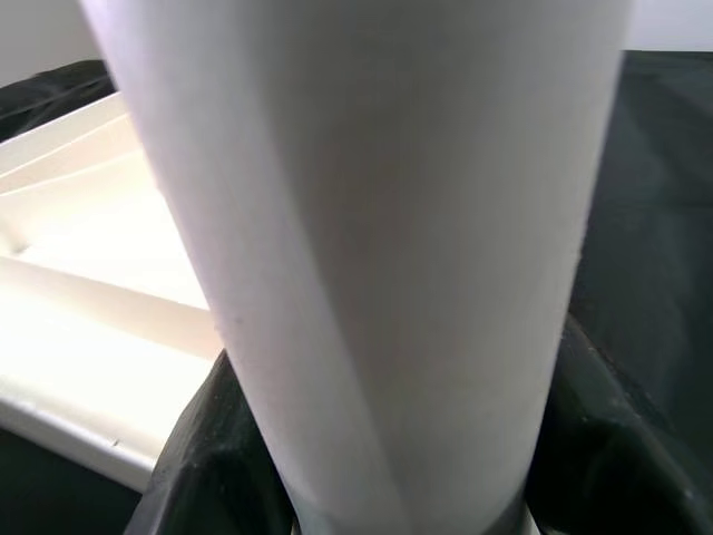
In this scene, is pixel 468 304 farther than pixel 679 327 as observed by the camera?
No

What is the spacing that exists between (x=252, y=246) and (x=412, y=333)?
0.021 meters

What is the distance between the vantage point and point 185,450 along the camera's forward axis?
0.189ft

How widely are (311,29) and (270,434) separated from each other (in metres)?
0.048

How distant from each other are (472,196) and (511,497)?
0.042 meters

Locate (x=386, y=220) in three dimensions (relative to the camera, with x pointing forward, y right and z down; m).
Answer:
(0.047, 0.003, -0.004)

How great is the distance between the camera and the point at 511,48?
4.1cm

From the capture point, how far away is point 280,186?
47 millimetres

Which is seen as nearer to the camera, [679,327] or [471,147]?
[471,147]

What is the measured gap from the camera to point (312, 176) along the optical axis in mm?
45

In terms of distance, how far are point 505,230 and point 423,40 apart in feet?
0.071

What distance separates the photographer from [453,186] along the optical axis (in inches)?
1.81

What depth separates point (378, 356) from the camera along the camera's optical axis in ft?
0.179

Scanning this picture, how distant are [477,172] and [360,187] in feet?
0.039

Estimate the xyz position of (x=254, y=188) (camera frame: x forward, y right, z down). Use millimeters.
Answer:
(48, -11, -8)

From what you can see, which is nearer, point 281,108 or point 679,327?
point 281,108

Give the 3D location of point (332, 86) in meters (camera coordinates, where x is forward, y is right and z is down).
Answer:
(0.041, -0.002, -0.016)

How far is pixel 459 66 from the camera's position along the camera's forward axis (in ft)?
0.133

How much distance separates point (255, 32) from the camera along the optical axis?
1.54 inches

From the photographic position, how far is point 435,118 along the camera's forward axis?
43 mm
